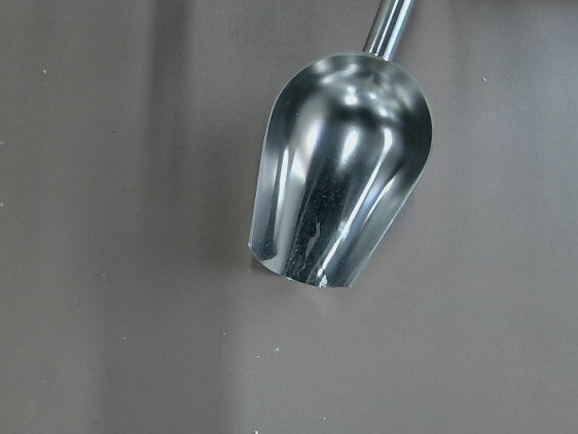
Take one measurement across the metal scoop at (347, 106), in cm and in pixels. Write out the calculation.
Real size ≈ 9.3 cm
Edges: (281, 92), (431, 125)
Size in pixels = sqrt((431 - 281)^2 + (125 - 92)^2) = 154 px
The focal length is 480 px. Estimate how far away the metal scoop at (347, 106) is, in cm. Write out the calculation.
Distance from the camera = focal length * real size / size in pixels = 480 * 9.3 / 154 = 29.0 cm
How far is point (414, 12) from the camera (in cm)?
32.4
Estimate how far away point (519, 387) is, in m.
0.306
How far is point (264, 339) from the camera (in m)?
0.313
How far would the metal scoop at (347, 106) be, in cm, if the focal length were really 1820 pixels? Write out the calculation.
Distance from the camera = focal length * real size / size in pixels = 1820 * 9.3 / 154 = 109.9 cm
